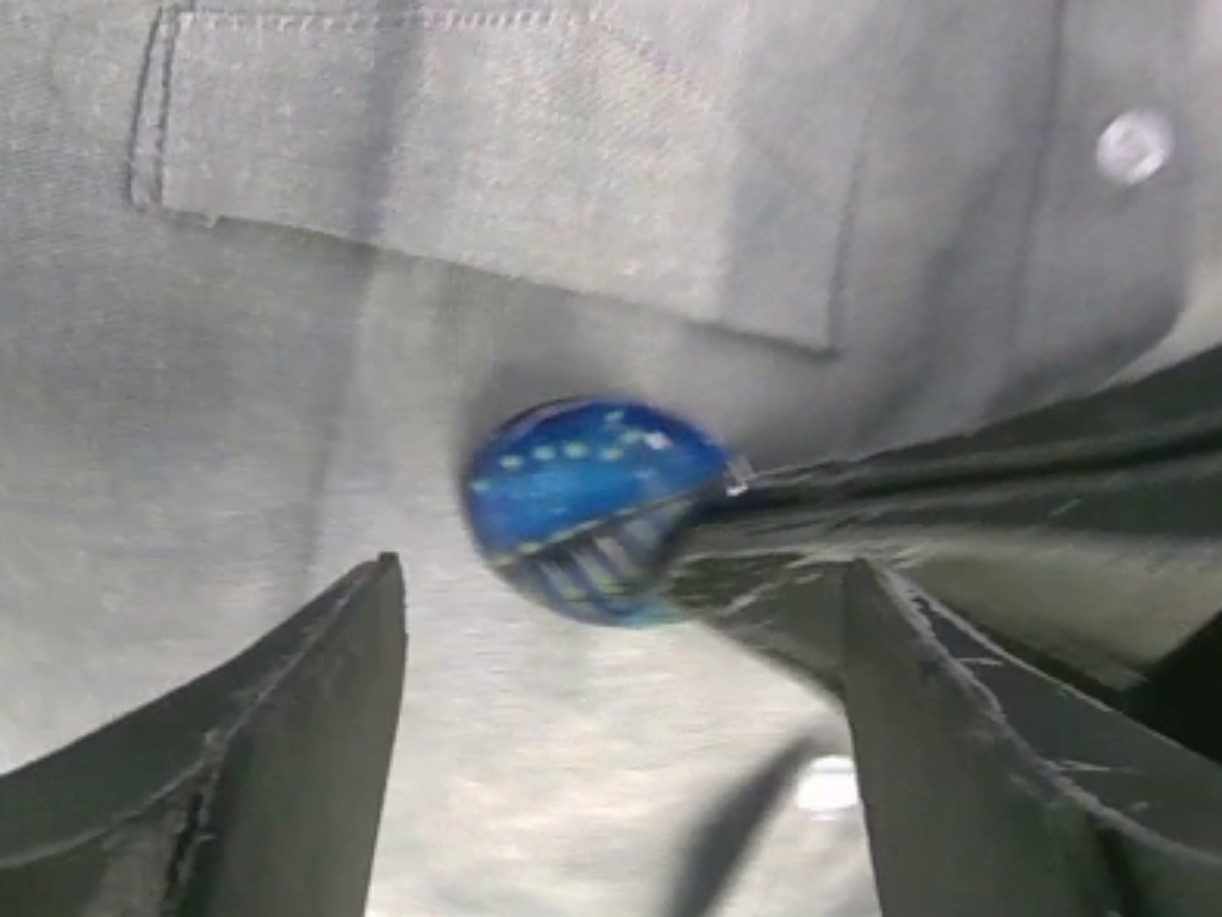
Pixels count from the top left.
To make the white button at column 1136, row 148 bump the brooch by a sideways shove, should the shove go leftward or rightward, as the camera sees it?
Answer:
Leftward
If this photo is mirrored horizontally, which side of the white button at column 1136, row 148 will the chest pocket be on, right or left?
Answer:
Right
